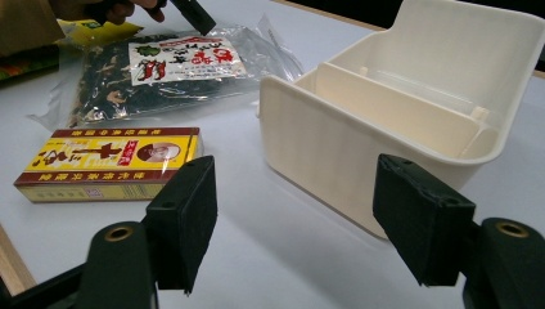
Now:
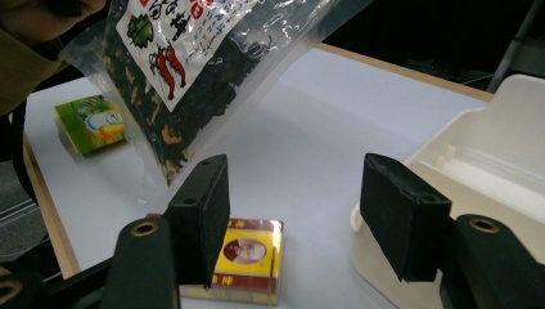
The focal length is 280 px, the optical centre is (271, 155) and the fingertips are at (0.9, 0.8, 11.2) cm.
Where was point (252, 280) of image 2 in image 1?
[164, 173]
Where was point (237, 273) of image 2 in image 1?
[149, 169]
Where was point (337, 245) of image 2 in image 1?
[254, 150]
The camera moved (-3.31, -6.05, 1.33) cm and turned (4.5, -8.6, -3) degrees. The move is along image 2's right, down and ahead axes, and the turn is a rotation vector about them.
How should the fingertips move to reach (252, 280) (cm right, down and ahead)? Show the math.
In image 1: (164, 173)
Lens distortion: small
Without the rotation = (164, 173) rotated by (-4.5, 8.6, 3) degrees = (208, 190)
Parallax in y = 190 − 280 = -90 px
Pixels from centre = 190 − 155 = 35 px
Depth = (focal length × move down − pixels from centre × move ahead) ÷ parallax = (280 × (-6.05) − 35 × 1.33) ÷ (-90) = (-1694 − 46.55) ÷ (-90) = -1740.55 ÷ (-90) = 19.3 cm
Right of the camera = (x − centre x) × depth ÷ focal length = (252 − 271) × 19.3 ÷ 280 = -1.3 cm
Down from the camera = (y − centre y) × depth ÷ focal length = (280 − 155) × 19.3 ÷ 280 = 8.6 cm
Offset = (right, down, depth) − fingertips = (-1.3, 8.6, 19.3) − (0.9, 0.8, 11.2) = (-2.2, 7.8, 8.1) cm
Would closing now pinch that exact spot? no
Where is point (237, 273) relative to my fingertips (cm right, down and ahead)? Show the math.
In image 1: (149, 169)
Lens distortion: small
Without the rotation = (149, 169) rotated by (-4.5, 8.6, 3) degrees = (195, 185)
Parallax in y = 185 − 273 = -88 px
Pixels from centre = 185 − 155 = 30 px
Depth = (focal length × move down − pixels from centre × move ahead) ÷ parallax = (280 × (-6.05) − 30 × 1.33) ÷ (-88) = (-1694 − 39.9) ÷ (-88) = -1733.9 ÷ (-88) = 19.7 cm
Right of the camera = (x − centre x) × depth ÷ focal length = (237 − 271) × 19.7 ÷ 280 = -2.4 cm
Down from the camera = (y − centre y) × depth ÷ focal length = (273 − 155) × 19.7 ÷ 280 = 8.3 cm
Offset = (right, down, depth) − fingertips = (-2.4, 8.3, 19.7) − (0.9, 0.8, 11.2) = (-3.3, 7.5, 8.5) cm
Would closing now pinch that exact spot? no
